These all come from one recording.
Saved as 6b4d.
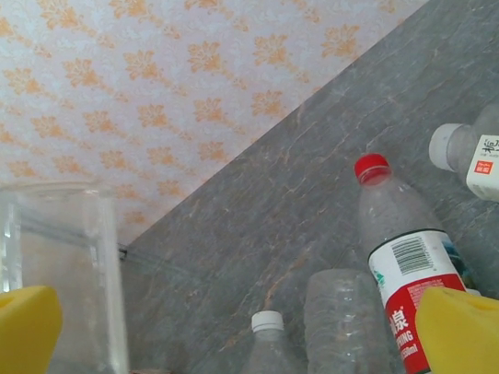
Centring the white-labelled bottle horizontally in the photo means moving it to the left.
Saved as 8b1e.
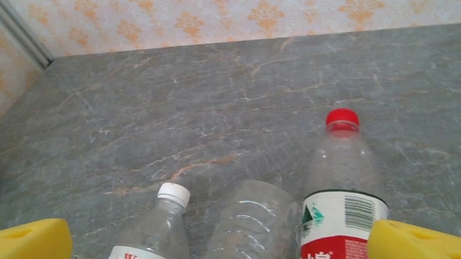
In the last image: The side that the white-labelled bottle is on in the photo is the right.
